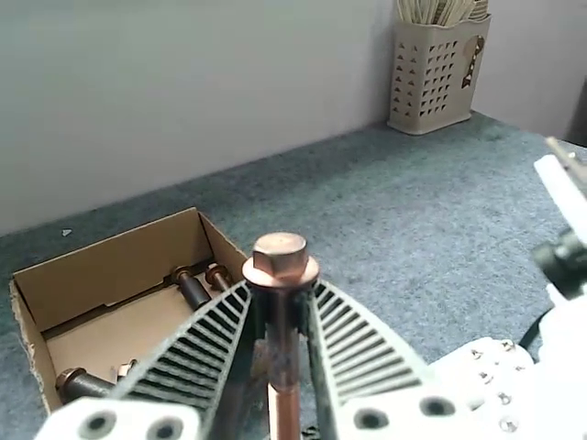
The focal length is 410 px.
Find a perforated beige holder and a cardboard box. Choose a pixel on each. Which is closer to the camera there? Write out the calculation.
Perforated beige holder: at (437, 63), depth ≈ 57.0 cm
Cardboard box: at (96, 306), depth ≈ 34.3 cm
Compare the depths: 34.3 < 57.0
Closer to the camera: cardboard box
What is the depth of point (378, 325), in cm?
9.9
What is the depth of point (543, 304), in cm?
34.4
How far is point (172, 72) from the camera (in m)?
0.45
